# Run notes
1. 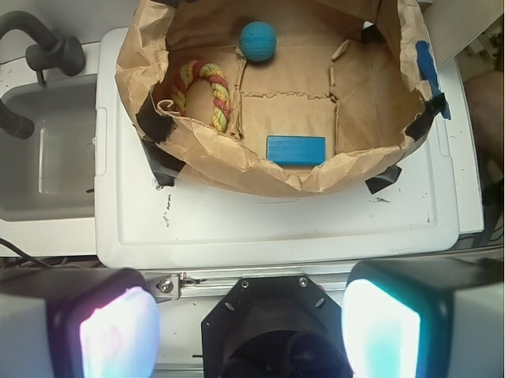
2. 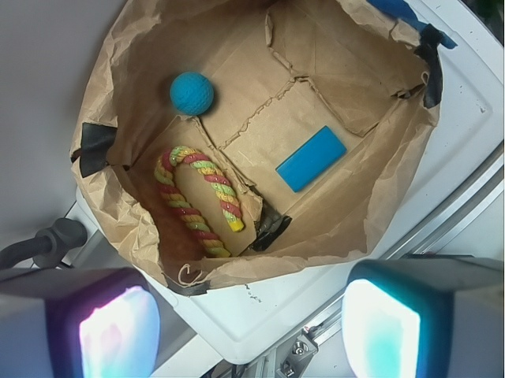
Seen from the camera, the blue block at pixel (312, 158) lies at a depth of 243 mm.
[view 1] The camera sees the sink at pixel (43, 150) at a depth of 343 mm.
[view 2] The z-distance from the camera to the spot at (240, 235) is 271 mm.
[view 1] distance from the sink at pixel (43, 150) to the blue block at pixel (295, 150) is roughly 337 mm
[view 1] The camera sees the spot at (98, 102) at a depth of 314 mm.
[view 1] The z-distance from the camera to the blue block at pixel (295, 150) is 278 mm.
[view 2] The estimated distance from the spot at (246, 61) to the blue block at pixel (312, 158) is 121 mm.
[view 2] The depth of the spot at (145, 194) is 276 mm.
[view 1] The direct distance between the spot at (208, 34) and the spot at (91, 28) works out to 157 mm.
